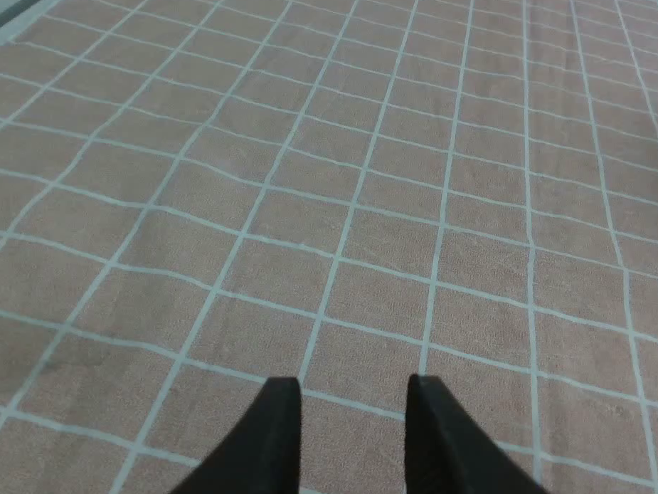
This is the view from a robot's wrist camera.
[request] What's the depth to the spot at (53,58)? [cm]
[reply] About 40.3 cm.
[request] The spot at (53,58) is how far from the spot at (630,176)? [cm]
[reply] About 36.9 cm.
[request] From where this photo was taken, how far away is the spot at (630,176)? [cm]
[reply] About 40.8 cm.
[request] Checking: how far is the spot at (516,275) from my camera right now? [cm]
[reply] About 32.4 cm.
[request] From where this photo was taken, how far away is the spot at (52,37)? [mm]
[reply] About 421 mm.
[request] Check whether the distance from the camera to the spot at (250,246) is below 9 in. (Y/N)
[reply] N.
